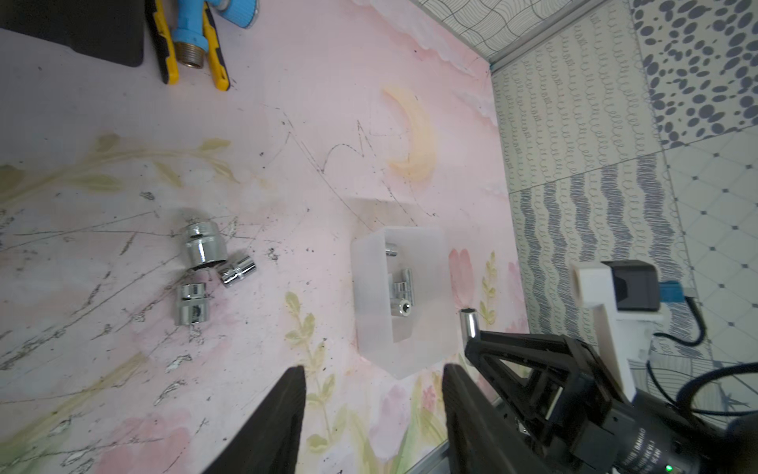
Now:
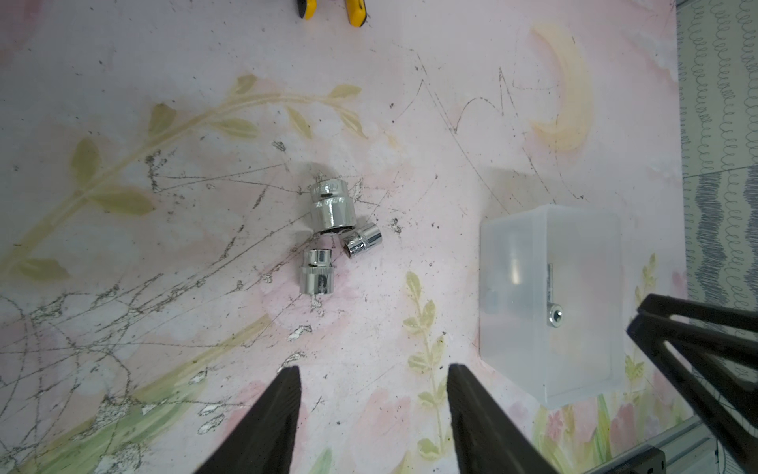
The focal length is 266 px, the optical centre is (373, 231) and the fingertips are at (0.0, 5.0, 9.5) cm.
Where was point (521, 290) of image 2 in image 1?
[376, 294]
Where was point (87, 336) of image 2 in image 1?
out of view
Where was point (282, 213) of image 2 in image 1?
[153, 256]
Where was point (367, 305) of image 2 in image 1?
[248, 326]
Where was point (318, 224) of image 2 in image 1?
[189, 262]
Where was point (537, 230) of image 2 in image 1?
[379, 247]
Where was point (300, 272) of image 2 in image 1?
[174, 307]
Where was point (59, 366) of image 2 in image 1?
out of view
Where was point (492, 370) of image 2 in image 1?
[370, 363]
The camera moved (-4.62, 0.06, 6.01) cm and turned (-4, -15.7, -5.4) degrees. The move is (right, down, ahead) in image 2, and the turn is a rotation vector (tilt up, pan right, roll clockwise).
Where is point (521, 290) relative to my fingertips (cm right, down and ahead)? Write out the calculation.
Match in image 1: (376, 294)
Lens distortion: small
With the camera's turn undone = (376, 294) rotated by (4, 15.7, 5.4) degrees = (445, 280)
Disparity in x = 445 − 521 = -76 px
Pixels from centre = 445 − 373 = 72 px
Depth = (focal length × move right − pixels from centre × move ahead) ÷ disparity = (266 × (-4.62) − 72 × 6.01) ÷ (-76) = (-1228.92 − 432.72) ÷ (-76) = -1661.64 ÷ (-76) = 21.9 cm
Right of the camera ≈ 12.3 cm
Down from the camera ≈ 4.5 cm
From the fingertips = (right, down, depth) − fingertips = (12.3, 4.5, 21.9) − (0.0, 5.0, 9.5) = (12.3, -0.5, 12.4) cm
Between the fingers? no
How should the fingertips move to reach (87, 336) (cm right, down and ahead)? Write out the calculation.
Match in image 1: out of view, so can't triangulate
Estimated depth ≈ 15.0 cm
Right of the camera ≈ -16.2 cm
Down from the camera ≈ 5.6 cm
From the fingertips = (right, down, depth) − fingertips = (-16.2, 5.6, 15.0) − (0.0, 5.0, 9.5) = (-16.2, 0.6, 5.5) cm
Between the fingers? no
